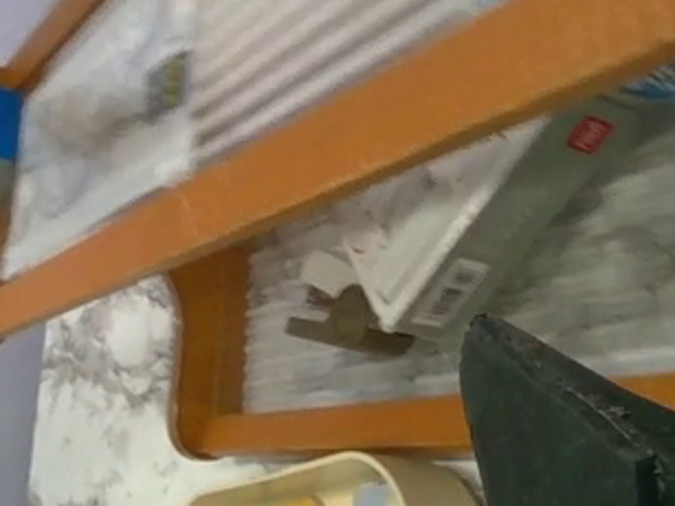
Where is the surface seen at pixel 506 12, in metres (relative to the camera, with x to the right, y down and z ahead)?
(0.029, -0.042, 0.168)

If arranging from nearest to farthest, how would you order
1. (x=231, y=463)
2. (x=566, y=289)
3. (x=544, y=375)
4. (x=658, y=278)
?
(x=544, y=375) → (x=658, y=278) → (x=566, y=289) → (x=231, y=463)

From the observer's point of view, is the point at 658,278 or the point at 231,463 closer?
the point at 658,278

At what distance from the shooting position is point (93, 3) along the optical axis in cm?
37.5

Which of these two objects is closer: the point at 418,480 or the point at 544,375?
the point at 544,375

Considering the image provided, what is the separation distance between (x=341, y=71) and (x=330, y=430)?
0.246m

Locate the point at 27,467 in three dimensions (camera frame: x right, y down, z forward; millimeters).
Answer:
(-291, 201, 870)

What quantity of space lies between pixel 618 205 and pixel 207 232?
16.3cm

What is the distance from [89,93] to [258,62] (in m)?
0.125

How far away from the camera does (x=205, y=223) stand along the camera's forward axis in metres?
0.254

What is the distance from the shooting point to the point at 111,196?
1.014 feet

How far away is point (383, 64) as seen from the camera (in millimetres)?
202

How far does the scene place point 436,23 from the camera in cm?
19.2

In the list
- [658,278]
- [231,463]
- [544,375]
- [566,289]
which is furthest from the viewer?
[231,463]

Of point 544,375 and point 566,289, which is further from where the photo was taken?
point 566,289

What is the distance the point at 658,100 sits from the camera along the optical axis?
31.0 centimetres

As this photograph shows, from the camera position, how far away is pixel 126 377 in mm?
674

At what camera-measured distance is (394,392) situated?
42.8 cm

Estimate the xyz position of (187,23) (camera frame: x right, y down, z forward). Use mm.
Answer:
(-45, -69, 282)

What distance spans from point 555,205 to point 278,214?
14.7cm

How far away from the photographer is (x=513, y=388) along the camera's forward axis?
128 millimetres

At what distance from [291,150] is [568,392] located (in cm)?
12.1

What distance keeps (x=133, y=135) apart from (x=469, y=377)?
182 mm
